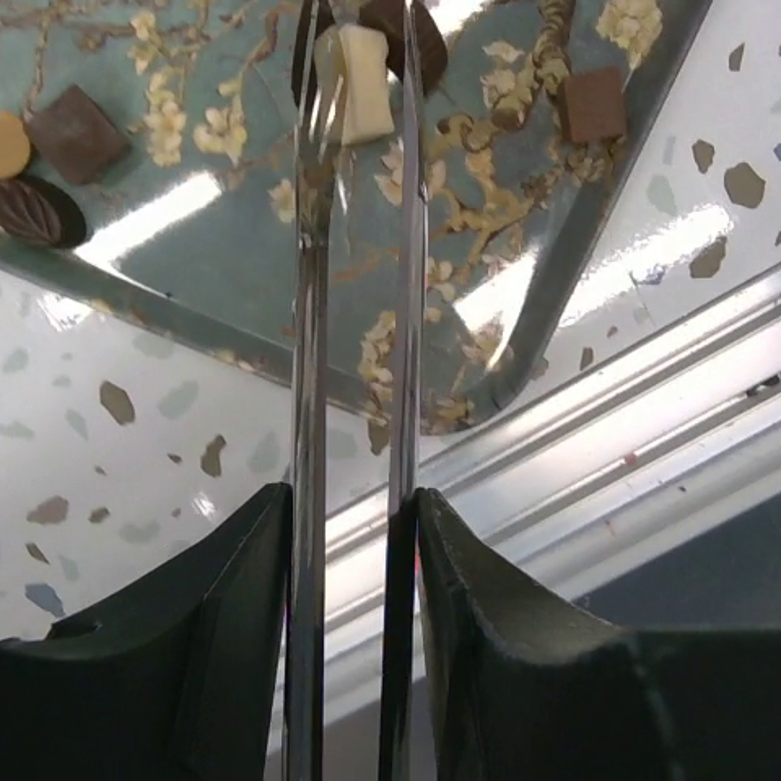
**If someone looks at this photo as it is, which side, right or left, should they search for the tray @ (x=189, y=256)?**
left

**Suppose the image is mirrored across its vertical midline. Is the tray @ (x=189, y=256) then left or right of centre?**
right

